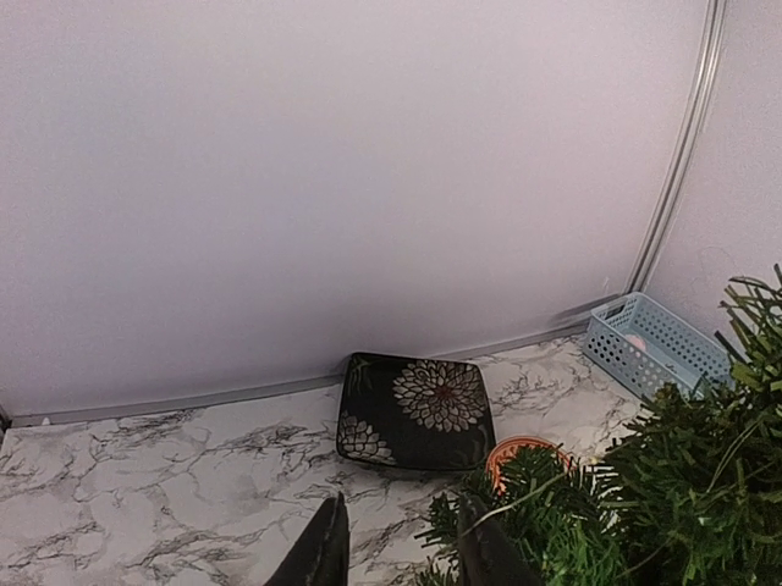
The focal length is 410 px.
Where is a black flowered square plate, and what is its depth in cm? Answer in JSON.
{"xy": [416, 409], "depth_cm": 53.5}
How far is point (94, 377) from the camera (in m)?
0.440
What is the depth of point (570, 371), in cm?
65.4
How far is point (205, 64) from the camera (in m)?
0.325
